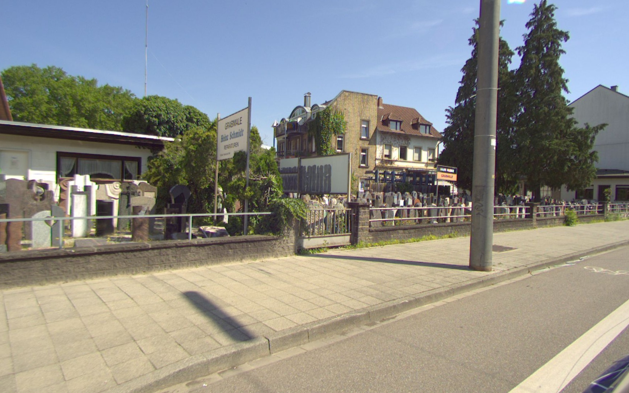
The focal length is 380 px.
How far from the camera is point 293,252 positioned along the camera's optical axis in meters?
7.70

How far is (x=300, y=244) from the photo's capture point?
26.2ft

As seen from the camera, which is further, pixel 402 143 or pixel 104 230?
pixel 402 143

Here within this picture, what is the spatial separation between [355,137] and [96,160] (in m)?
31.2

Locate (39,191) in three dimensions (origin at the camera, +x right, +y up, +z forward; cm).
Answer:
(-622, 11, 834)

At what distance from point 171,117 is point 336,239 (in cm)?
1107

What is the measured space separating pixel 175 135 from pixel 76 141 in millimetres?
7856

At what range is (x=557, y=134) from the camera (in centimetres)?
2694

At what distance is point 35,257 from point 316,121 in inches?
1453

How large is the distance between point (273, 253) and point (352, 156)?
36060 mm

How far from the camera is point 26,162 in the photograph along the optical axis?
13.4 m

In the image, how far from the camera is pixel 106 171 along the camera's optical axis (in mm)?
18266

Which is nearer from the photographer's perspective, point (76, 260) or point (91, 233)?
point (76, 260)

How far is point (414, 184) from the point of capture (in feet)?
109

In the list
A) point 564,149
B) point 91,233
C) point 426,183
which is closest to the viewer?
point 91,233

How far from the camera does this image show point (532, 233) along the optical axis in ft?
45.6

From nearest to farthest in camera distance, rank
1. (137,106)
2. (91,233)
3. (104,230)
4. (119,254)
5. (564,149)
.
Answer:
(119,254), (104,230), (91,233), (137,106), (564,149)

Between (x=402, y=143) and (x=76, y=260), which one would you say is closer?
(x=76, y=260)

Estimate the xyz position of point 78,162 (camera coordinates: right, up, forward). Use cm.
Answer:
(-930, 131, 1459)

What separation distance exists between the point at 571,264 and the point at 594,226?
38.8 ft

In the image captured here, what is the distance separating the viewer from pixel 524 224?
15.5 metres

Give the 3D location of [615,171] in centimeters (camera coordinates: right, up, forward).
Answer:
(3009, 242, 3948)

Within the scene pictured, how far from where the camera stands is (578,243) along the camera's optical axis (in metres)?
11.7
